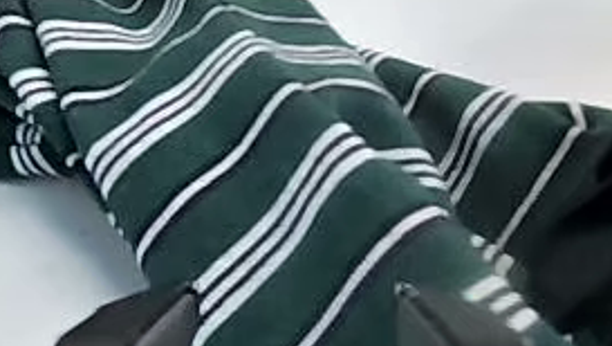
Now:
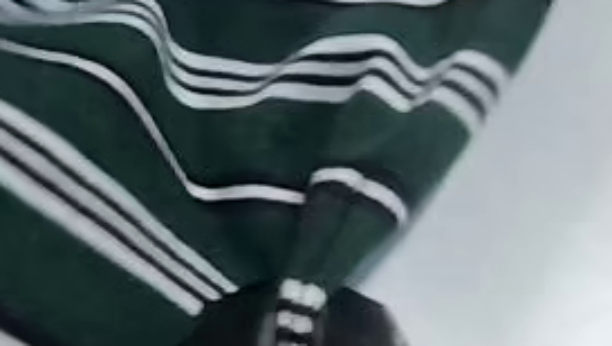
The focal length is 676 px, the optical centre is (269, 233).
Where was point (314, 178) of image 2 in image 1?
moved
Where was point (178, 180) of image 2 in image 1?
moved
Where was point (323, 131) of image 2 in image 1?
moved
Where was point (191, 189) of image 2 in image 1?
moved
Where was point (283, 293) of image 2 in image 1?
moved
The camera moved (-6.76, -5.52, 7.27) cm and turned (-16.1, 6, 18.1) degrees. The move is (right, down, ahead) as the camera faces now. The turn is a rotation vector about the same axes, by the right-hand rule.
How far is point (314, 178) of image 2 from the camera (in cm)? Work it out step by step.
Same point in image 1: it moved, so can't triangulate
Depth ≈ 10.5 cm
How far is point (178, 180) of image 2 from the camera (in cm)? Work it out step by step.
Same point in image 1: it moved, so can't triangulate
Depth ≈ 10.7 cm
